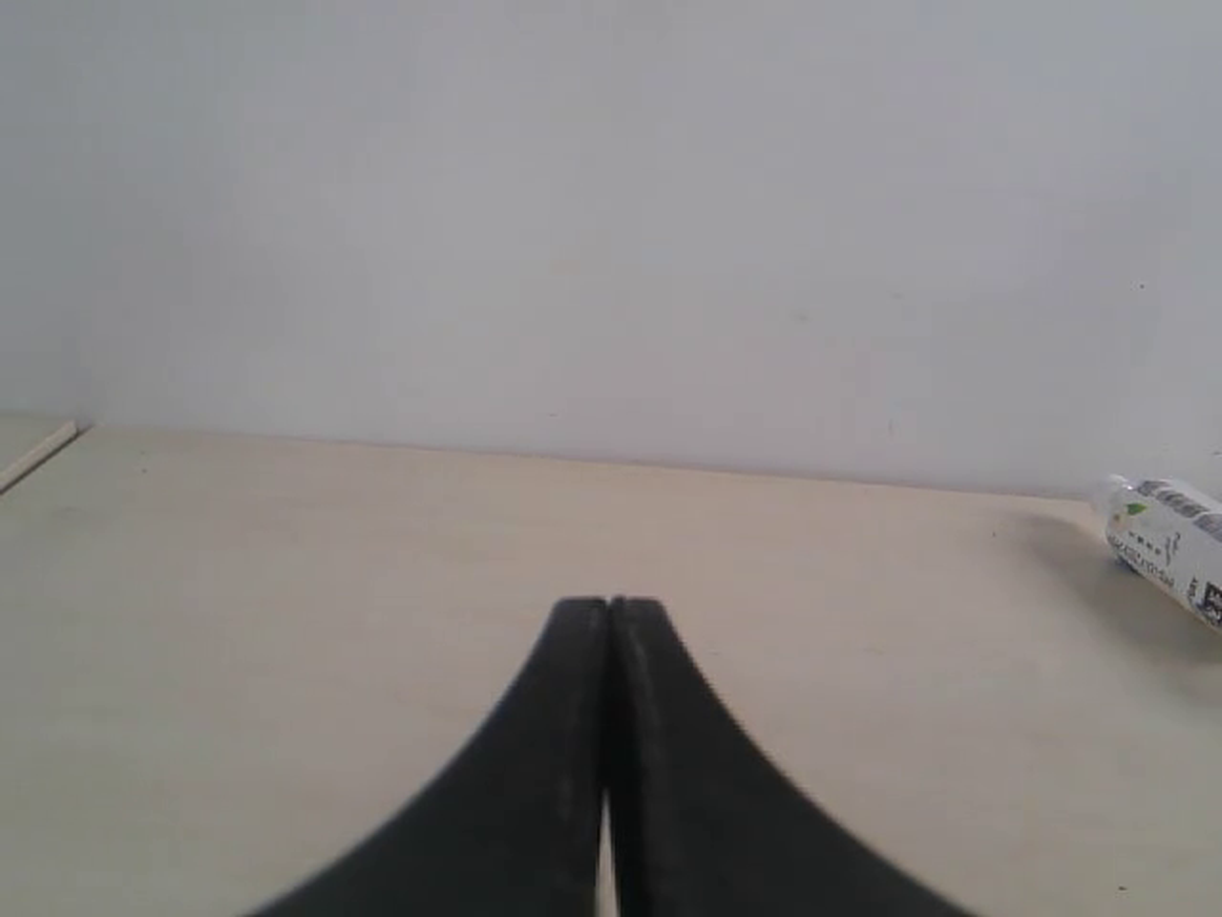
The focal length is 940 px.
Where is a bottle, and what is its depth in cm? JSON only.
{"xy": [1165, 526], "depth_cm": 57.4}
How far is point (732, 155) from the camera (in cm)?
61.4
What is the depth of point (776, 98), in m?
0.595
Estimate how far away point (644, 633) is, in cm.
10.4
